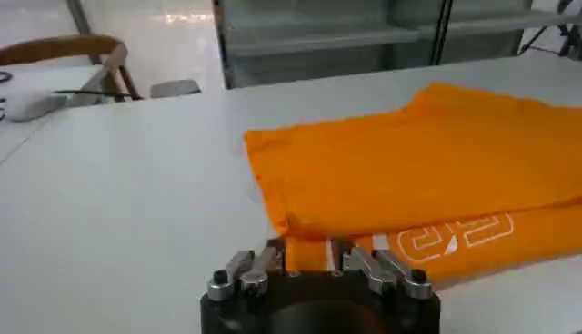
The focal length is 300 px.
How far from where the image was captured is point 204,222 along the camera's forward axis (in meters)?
0.317

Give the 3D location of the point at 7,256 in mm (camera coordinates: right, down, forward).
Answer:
(-273, 83, 287)

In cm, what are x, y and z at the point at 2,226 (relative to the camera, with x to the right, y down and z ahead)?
(-31.3, 6.0, 32.3)

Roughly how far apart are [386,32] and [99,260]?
152.0cm

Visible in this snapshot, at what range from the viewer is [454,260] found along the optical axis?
247 millimetres

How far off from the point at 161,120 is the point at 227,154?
192mm

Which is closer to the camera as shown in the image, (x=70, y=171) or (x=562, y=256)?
(x=562, y=256)

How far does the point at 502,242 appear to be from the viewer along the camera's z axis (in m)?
0.258

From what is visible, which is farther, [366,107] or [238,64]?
[238,64]

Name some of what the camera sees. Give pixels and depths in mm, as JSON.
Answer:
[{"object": "orange cloth", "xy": [409, 171], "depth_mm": 358}]

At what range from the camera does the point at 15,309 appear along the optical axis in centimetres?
24.2

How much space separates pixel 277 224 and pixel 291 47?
1.164m

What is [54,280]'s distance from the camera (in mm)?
262

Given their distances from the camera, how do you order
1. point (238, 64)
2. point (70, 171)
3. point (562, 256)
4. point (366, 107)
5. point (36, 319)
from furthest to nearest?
point (238, 64)
point (366, 107)
point (70, 171)
point (562, 256)
point (36, 319)

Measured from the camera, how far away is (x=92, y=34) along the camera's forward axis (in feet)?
5.285

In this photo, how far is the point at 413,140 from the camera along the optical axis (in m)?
0.423

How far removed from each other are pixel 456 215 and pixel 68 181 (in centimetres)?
46.1

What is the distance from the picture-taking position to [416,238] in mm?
270
